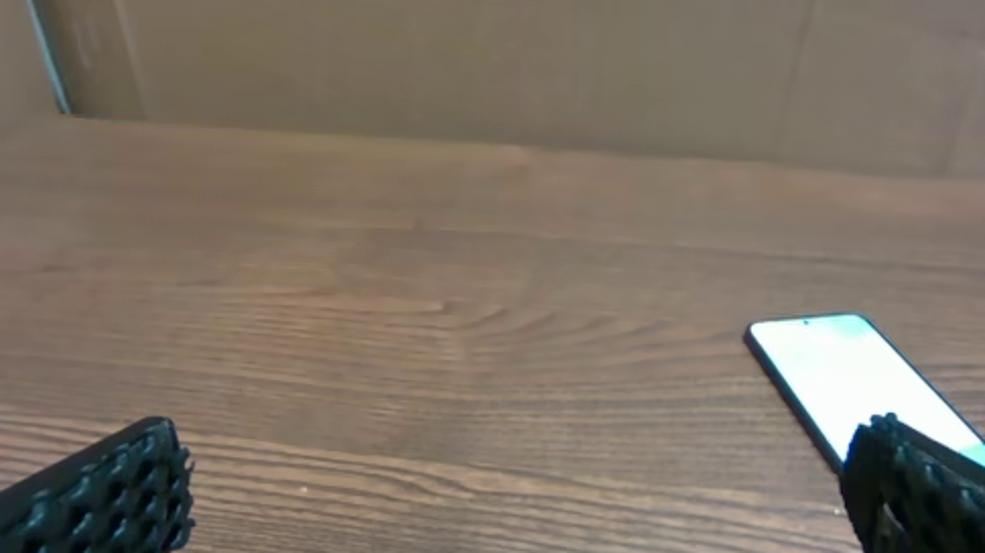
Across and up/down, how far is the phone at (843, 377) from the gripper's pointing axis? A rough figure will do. 176 mm right, 150 mm down
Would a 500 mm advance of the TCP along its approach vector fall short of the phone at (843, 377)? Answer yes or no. no
